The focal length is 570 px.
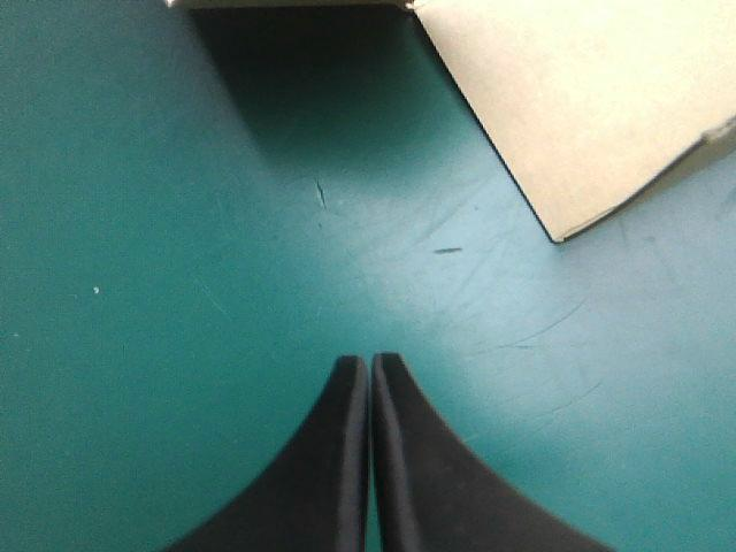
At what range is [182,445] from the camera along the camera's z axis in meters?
0.195

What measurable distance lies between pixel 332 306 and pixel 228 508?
5.20 inches

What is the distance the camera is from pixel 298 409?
0.636ft

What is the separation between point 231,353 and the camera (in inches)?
7.81

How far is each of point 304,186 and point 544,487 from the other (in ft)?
0.424

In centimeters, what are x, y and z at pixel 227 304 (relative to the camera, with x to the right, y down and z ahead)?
(-4.8, 2.0, 20.1)

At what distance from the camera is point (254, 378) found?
7.74 inches

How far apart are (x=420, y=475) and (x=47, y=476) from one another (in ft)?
0.574

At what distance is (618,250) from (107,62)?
0.652ft

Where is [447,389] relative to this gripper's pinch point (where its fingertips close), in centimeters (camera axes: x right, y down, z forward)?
(2.7, 1.6, 7.2)

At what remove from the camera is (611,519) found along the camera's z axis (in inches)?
7.18

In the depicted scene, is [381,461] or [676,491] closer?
[381,461]

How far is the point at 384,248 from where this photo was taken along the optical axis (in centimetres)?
20.1

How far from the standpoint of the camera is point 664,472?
0.601 feet

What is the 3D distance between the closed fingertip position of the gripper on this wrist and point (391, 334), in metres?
0.076

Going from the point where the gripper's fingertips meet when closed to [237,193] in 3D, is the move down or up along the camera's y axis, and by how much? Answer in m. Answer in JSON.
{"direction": "up", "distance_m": 0.051}

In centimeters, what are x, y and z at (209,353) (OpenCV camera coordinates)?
(-5.3, 3.7, 19.9)

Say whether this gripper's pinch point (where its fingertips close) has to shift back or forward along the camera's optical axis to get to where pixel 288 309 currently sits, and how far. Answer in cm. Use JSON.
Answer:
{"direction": "forward", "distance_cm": 7.9}

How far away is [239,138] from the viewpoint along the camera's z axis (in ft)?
0.691

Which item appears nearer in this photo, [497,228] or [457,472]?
[457,472]

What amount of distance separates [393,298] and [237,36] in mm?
116

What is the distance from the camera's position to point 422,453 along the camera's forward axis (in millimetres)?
79

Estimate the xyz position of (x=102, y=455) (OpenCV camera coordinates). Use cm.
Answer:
(-8.9, 7.1, 19.6)

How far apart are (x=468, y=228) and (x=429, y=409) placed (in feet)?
0.378
